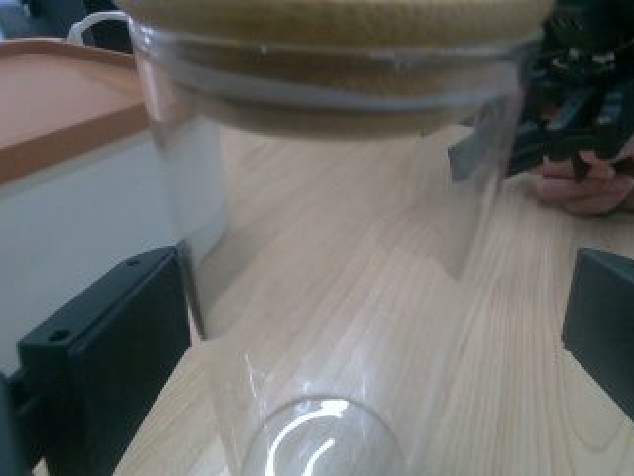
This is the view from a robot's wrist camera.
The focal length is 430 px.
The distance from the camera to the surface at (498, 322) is 216 millimetres.
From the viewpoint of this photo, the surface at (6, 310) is 176 millimetres away.
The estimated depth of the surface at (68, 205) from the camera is 184 millimetres.
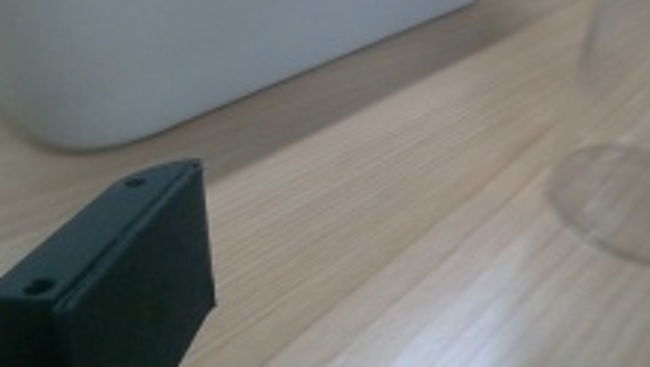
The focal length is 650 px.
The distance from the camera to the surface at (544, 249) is 194 millimetres.
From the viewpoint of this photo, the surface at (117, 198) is 89 millimetres away.
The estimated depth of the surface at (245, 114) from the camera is 250 millimetres.
